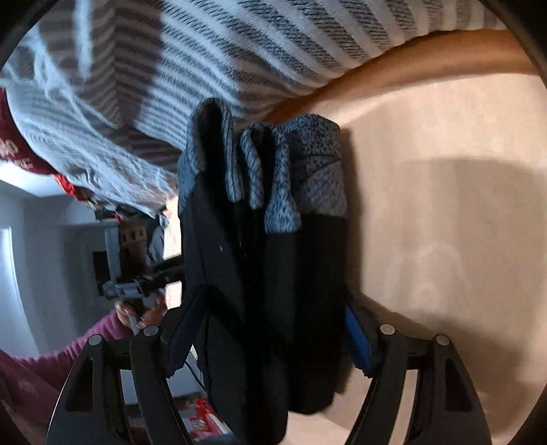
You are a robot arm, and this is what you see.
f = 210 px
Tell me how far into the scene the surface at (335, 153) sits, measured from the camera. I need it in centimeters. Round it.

I'd say 10 cm.

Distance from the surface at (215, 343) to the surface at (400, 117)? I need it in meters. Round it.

~0.15 m

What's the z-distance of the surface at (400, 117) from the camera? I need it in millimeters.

82 mm.

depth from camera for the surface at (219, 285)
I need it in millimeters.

That's 98 mm.

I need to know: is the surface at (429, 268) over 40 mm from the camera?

yep

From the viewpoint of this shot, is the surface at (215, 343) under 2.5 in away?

nope

